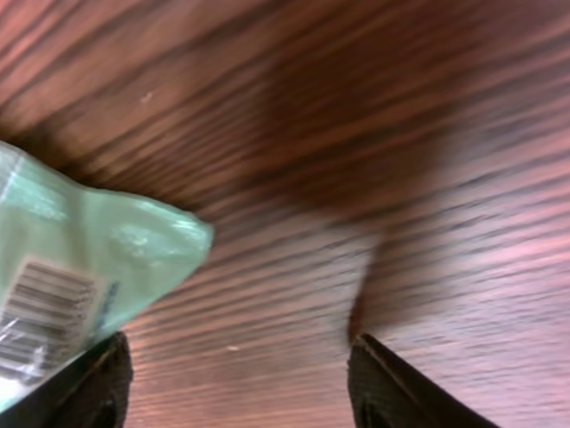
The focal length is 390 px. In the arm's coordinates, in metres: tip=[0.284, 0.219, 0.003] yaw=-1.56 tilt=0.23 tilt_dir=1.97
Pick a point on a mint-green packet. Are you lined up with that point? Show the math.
Mint-green packet: at (18, 259)
Spot straight below the gripper: (247, 315)
Gap right in the picture ≈ -0.047 m
Gap up in the picture ≈ 0.027 m
Picture right, in the arm's axes = (cos(yaw), sin(yaw)) = (cos(-1.56), sin(-1.56)) = (0.011, -1.000)
Picture up, in the arm's axes = (-sin(yaw), cos(yaw)) = (1.000, 0.011)
Move = gap right × picture right + gap up × picture up = -0.047 × (0.011, -1.000) + 0.027 × (1.000, 0.011) = (0.026, 0.047) m
New position = tip + move = (0.284, 0.219) + (0.026, 0.047) = (0.310, 0.266) m
Length of the move = √(0.026² + 0.047²) = 0.054 m
Lined up (within 0.02 m)? 0.054 ≥ 0.02, so no
